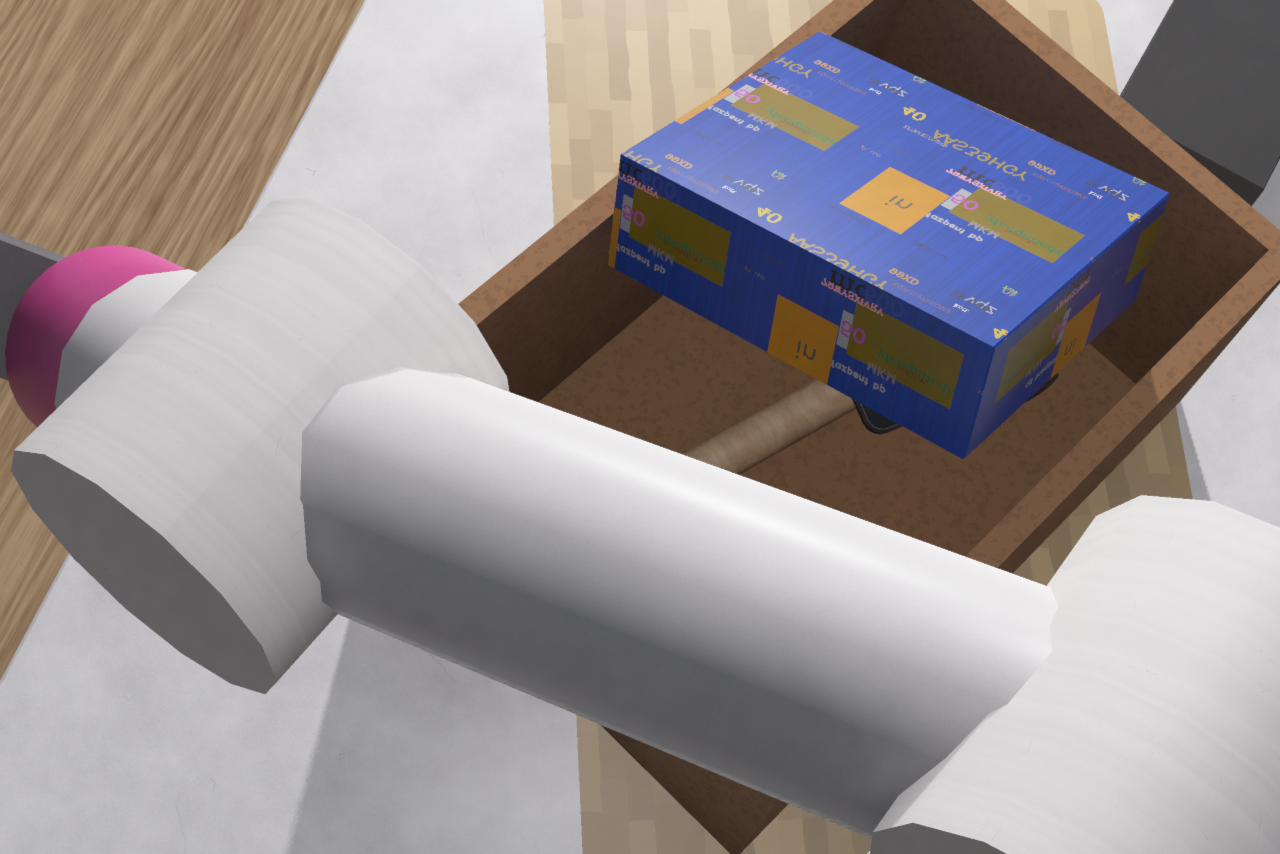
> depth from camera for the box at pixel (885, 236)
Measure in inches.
approx. 36.2 inches
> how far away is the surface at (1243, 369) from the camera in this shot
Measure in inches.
approx. 47.4 inches
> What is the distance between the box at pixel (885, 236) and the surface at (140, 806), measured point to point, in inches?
approx. 17.8 inches
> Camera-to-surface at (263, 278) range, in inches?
approx. 21.3 inches
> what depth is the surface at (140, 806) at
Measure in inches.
approx. 39.8 inches
